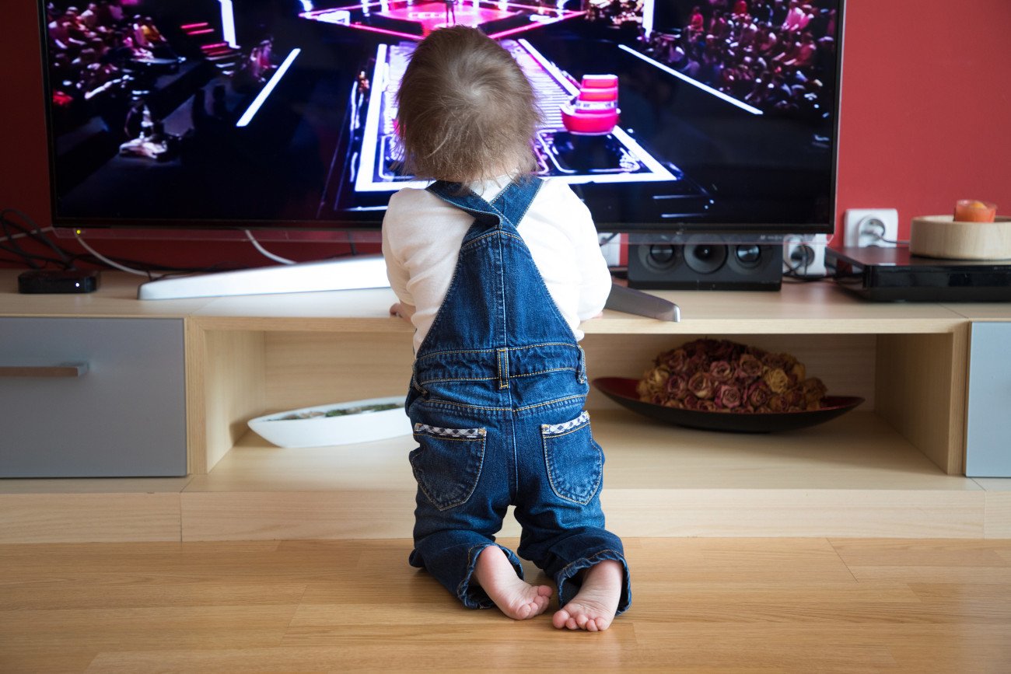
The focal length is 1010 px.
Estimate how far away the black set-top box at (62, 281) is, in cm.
181.0
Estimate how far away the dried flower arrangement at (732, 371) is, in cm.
188.5
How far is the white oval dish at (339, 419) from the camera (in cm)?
188.9
